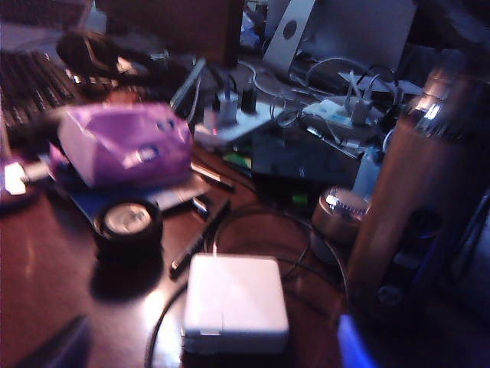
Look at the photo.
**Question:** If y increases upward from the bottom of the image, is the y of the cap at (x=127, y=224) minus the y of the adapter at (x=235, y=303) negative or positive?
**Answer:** Positive.

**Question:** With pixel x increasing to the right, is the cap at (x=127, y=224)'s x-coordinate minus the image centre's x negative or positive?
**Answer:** Negative.

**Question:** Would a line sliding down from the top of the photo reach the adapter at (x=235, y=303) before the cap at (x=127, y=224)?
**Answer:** No.

